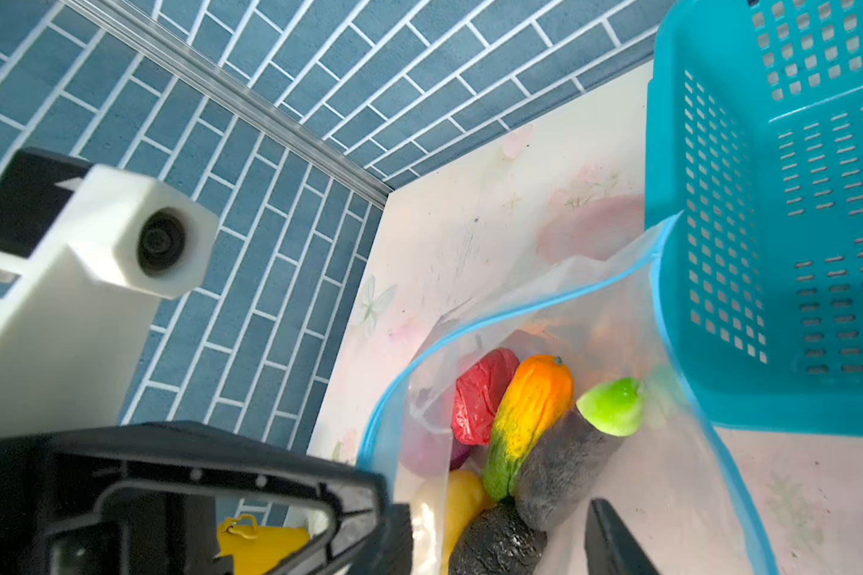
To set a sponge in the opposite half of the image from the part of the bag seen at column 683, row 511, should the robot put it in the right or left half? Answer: Left.
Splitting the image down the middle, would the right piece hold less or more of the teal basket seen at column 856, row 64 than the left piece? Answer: More.
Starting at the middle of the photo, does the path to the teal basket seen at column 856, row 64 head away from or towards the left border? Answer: Away from.
